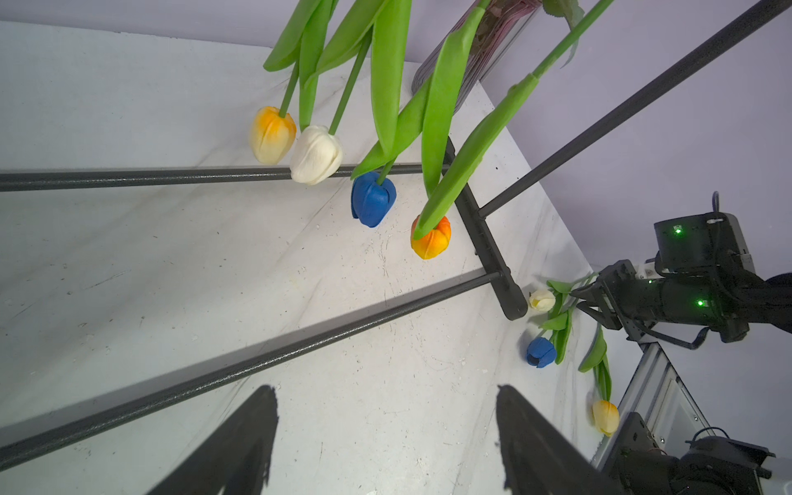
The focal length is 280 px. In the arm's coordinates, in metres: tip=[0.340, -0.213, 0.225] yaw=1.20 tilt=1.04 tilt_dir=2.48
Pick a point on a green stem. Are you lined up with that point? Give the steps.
Green stem: at (367, 38)
Going straight down, the gripper lands at: (290, 406)
Error right in the picture: about -0.021 m (as if seen from straight overhead; perspective puts the point's pixel right of the landing spot)
Error up in the picture: about 0.178 m
Picture right, in the arm's axes = (cos(yaw), sin(yaw)) = (cos(1.20), sin(1.20)) = (0.362, 0.932)
Picture up, in the arm's axes = (-sin(yaw), cos(yaw)) = (-0.932, 0.362)
Move = error right * picture right + error up * picture up = -0.021 * (0.362, 0.932) + 0.178 * (-0.932, 0.362) = (-0.173, 0.045) m
New position = tip + move = (0.340, -0.213) + (-0.173, 0.045) = (0.167, -0.168) m
Length of the move = sqrt((-0.173)^2 + 0.045^2) = 0.179 m
Lined up (within 0.02 m)? 0.179 >= 0.02, so no
